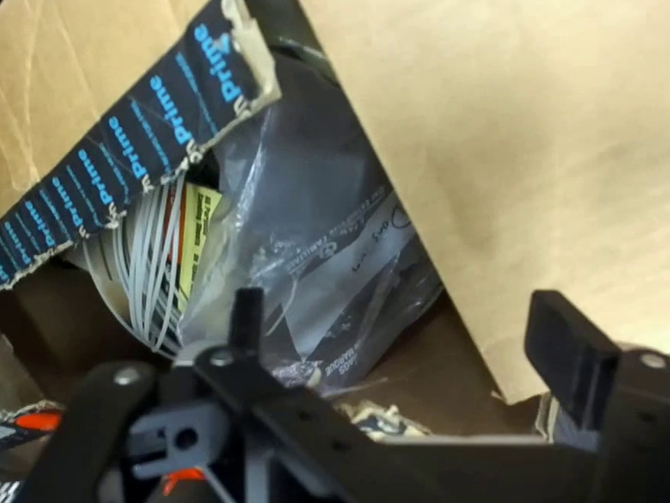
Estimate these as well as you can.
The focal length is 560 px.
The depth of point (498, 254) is 20 centimetres.
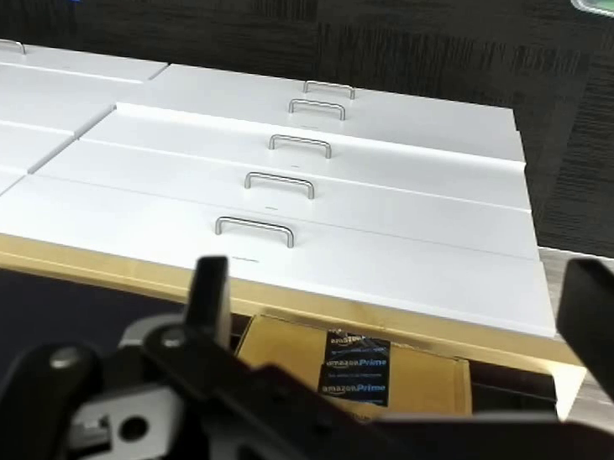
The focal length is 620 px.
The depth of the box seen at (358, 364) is 64 centimetres.
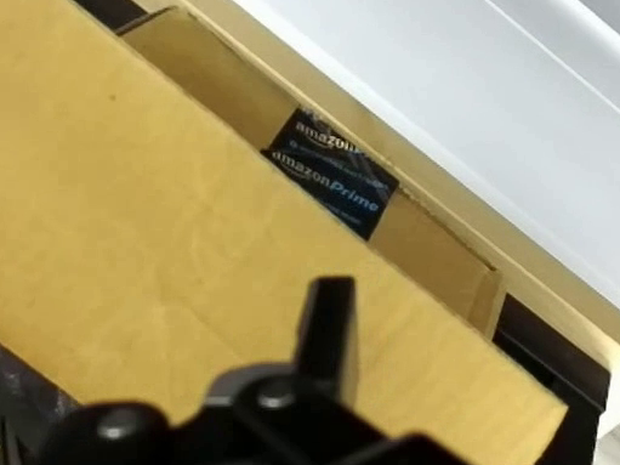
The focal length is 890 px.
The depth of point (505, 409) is 28 centimetres.
